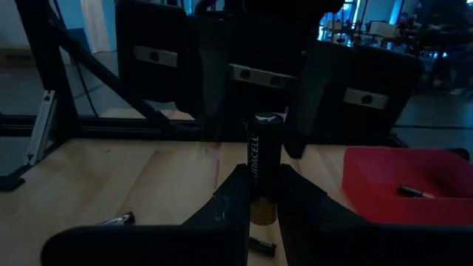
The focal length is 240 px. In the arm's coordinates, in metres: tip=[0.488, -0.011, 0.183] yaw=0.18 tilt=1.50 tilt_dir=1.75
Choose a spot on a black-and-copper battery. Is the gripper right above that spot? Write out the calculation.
Black-and-copper battery: at (260, 162)
Going straight down, the gripper lands at: (262, 174)
Offset right in the picture: about -0.002 m
Offset up in the picture: about -0.009 m (measured parallel to the ground, though from here the point appears above the landing spot)
Picture right, in the arm's axes = (cos(yaw), sin(yaw)) = (cos(0.18), sin(0.18)) = (0.984, 0.179)
Picture up, in the arm's axes = (-sin(yaw), cos(yaw)) = (-0.179, 0.984)
Move = offset right * picture right + offset up * picture up = -0.002 * (0.984, 0.179) + (-0.009) * (-0.179, 0.984) = (0.000, -0.009) m
New position = tip + move = (0.488, -0.011) + (0.000, -0.009) = (0.488, -0.020) m
Length of the move = sqrt(0.000^2 + (-0.009)^2) = 0.009 m
Lined up (within 0.02 m)? 0.009 < 0.02, so yes
